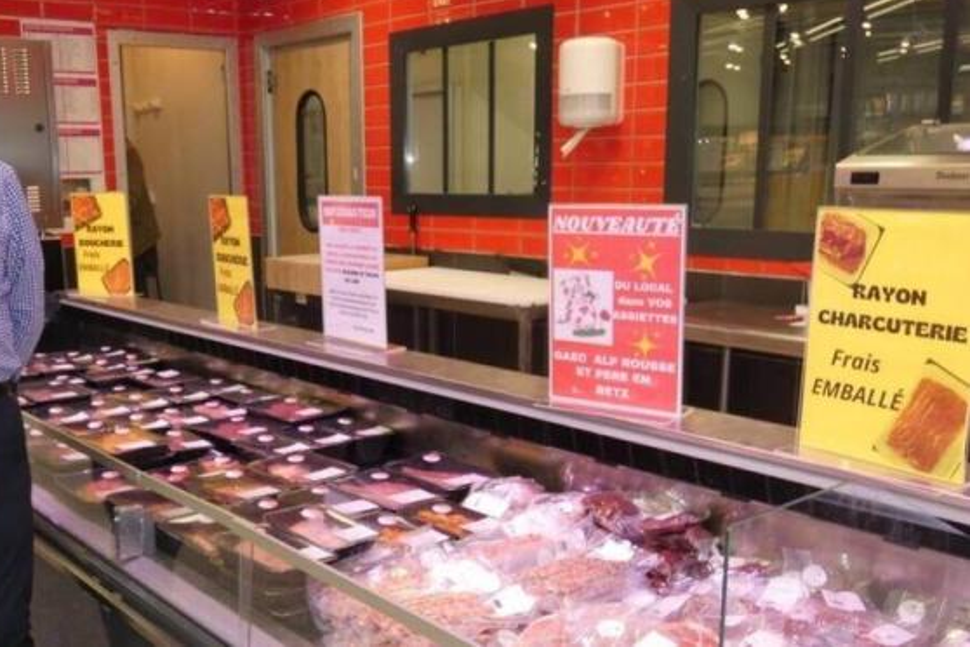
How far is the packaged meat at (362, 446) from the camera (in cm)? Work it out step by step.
Endpoints: (315, 422), (394, 450)
Actual span ≈ 19.8 cm
Span in the image = √((394 − 315)² + (450 − 422)²) = 84 px
Focal length ≈ 850 px
Distance = focal length × actual span / span in the image = 850 × 19.8 / 84 = 200.4 cm
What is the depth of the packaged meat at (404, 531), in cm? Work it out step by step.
Endpoints: (360, 520), (449, 538)
Actual span ≈ 16.7 cm
Span in the image = √((449 − 360)² + (538 − 520)²) = 91 px
Distance = focal length × actual span / span in the image = 850 × 16.7 / 91 = 156.0 cm
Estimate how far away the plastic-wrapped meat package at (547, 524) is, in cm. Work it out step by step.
Endpoints: (501, 521), (590, 540)
Actual span ≈ 16.8 cm
Span in the image = √((590 − 501)² + (540 − 521)²) = 91 px
Distance = focal length × actual span / span in the image = 850 × 16.8 / 91 = 156.9 cm
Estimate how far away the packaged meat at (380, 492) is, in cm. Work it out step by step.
Endpoints: (333, 483), (440, 499)
Actual span ≈ 22.3 cm
Span in the image = √((440 − 333)² + (499 − 483)²) = 108 px
Distance = focal length × actual span / span in the image = 850 × 22.3 / 108 = 175.5 cm
